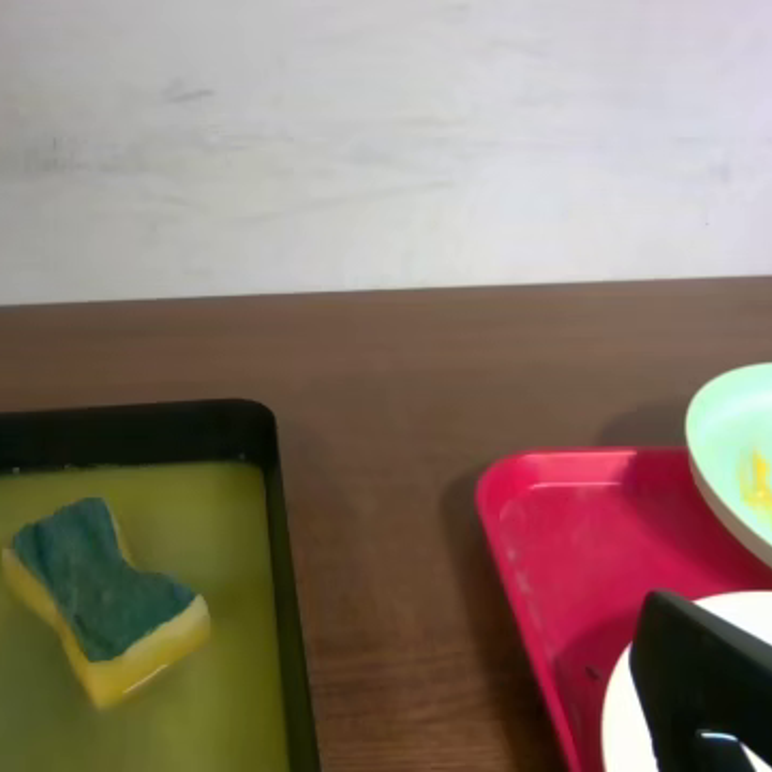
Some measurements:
[request] For the sponge near 125,614 and the black tray near 219,429, which is closer to the gripper's fingertips?
[reply] The sponge.
[request] The black tray near 219,429 is the destination. Which way should the red tray near 605,532 be pushed: left or right?
[reply] Left.
[request] Would the gripper fingertips overshoot the red tray near 605,532 given a forward move of 50 cm?
[reply] Yes.
